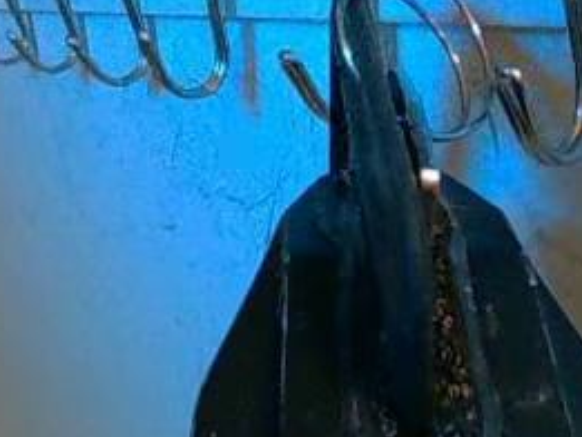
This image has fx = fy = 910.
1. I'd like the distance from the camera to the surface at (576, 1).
About 109 mm.
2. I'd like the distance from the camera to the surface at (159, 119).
About 222 mm.
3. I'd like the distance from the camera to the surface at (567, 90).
About 114 mm.
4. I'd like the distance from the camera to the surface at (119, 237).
About 267 mm.
